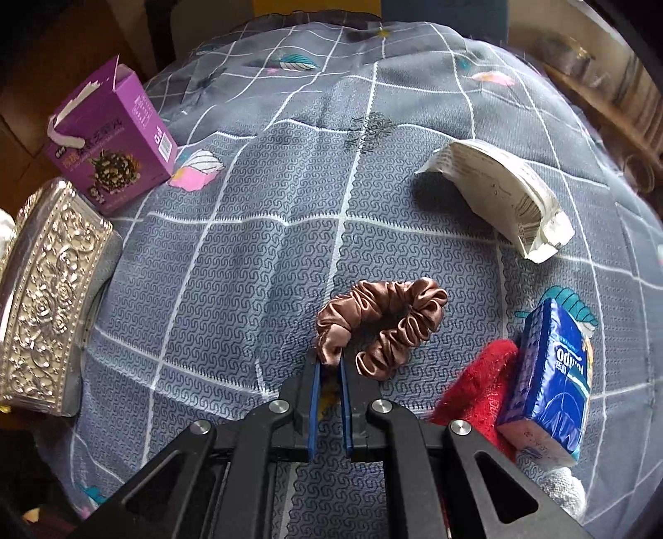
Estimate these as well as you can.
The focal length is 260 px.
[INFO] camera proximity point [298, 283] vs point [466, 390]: Point [466, 390]
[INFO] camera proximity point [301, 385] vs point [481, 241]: Point [301, 385]
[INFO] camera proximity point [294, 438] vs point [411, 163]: Point [294, 438]
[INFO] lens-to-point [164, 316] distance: 146 millimetres
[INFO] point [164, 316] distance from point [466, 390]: 180 millimetres
